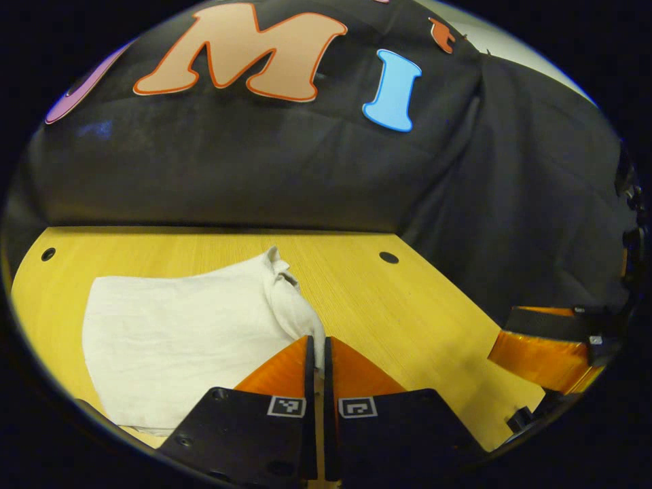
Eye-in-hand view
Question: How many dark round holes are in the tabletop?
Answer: Two dark round holes are visible in the tabletop.

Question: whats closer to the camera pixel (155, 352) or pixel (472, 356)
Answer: pixel (155, 352)

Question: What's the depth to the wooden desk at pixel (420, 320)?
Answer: 14.5 in

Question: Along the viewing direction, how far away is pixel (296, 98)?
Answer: 11.7 in

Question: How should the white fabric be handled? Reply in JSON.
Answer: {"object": "white fabric", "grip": "pinch an edge or raised fold", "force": "gentle", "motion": "lift slowly to avoid bunching"}

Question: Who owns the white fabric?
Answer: Can't tell from the photo.

